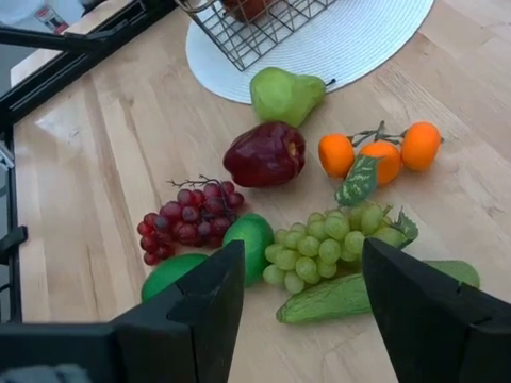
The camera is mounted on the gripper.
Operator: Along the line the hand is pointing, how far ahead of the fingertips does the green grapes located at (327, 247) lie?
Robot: Something like 14.8 centimeters.
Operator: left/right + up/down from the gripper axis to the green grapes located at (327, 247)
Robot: Shift 3.5 centimeters right and 8.2 centimeters down.
